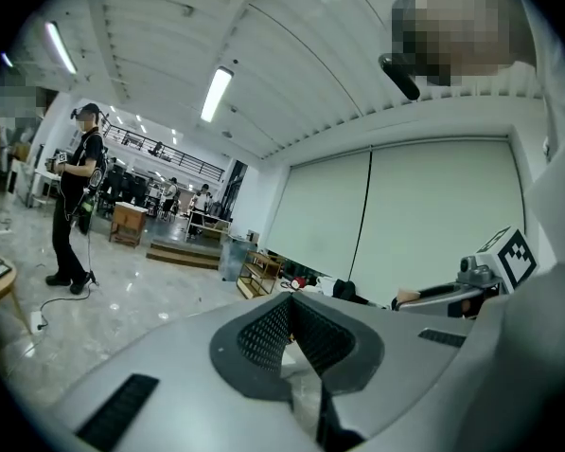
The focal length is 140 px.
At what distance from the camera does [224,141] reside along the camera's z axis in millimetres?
2988

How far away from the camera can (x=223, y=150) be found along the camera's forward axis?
10.057ft

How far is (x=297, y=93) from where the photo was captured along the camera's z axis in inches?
55.30

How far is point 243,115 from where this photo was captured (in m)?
2.03

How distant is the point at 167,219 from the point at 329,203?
18.310 feet

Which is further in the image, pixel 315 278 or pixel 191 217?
pixel 191 217

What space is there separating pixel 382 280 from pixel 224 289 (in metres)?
2.16

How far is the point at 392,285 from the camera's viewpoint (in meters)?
1.12

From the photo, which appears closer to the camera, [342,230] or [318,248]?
[342,230]

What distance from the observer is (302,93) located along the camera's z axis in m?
1.39

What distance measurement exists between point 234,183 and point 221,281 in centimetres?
387.1

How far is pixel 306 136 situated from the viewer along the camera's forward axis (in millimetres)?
2270

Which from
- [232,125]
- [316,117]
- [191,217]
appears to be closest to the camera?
[316,117]

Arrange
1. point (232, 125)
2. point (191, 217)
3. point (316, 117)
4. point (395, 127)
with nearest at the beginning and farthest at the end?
point (395, 127) < point (316, 117) < point (232, 125) < point (191, 217)

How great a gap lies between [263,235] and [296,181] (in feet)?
4.05

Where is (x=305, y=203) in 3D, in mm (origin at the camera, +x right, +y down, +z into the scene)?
(379, -381, 2350)

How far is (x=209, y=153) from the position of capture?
4902 mm

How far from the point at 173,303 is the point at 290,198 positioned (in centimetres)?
240.5

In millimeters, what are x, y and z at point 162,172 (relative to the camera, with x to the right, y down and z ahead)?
(-4745, -2046, 4513)

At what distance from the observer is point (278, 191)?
285.2 centimetres

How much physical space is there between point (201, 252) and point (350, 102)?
373.7 cm

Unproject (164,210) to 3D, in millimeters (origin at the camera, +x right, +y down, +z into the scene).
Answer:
(-4211, -513, 4286)

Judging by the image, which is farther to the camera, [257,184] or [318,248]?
[257,184]
